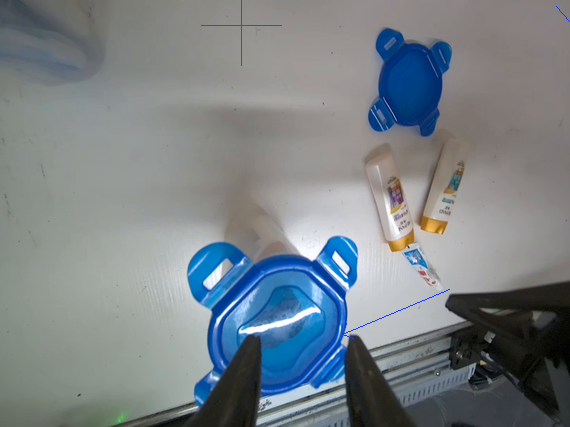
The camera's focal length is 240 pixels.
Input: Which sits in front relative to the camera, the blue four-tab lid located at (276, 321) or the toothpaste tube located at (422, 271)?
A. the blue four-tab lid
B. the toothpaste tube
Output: A. the blue four-tab lid
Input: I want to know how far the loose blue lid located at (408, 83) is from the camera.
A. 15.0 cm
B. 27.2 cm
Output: B. 27.2 cm
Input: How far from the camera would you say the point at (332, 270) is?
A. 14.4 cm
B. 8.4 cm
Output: A. 14.4 cm
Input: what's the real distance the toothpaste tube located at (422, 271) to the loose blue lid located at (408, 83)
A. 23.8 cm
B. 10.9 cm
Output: A. 23.8 cm
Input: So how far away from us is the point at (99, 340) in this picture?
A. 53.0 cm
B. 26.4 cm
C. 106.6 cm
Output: B. 26.4 cm
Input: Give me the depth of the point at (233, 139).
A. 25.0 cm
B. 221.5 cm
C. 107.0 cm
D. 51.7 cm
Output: A. 25.0 cm
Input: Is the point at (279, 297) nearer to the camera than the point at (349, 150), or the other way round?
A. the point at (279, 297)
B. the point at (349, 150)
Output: A. the point at (279, 297)
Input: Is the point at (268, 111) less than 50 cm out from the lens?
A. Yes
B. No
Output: A. Yes
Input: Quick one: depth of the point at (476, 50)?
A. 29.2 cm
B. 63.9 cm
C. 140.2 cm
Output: A. 29.2 cm
